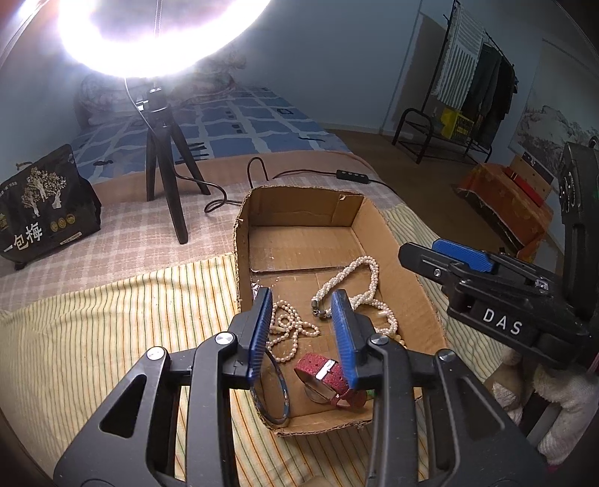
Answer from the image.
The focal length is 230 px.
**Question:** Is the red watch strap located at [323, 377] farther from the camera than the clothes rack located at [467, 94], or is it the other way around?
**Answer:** I'd go with the clothes rack.

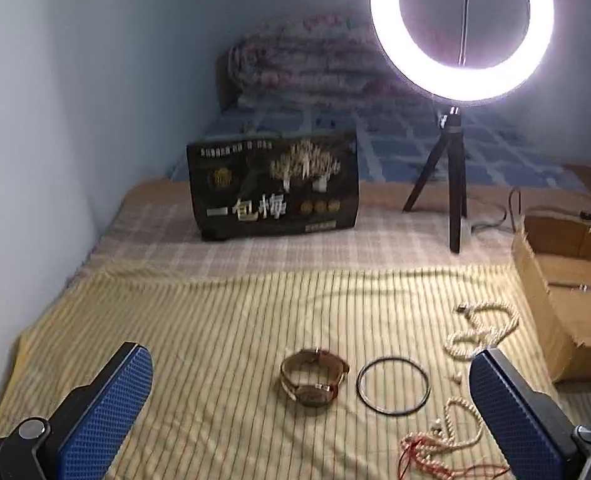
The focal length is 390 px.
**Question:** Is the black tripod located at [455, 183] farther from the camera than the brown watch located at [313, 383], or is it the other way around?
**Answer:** I'd go with the black tripod.

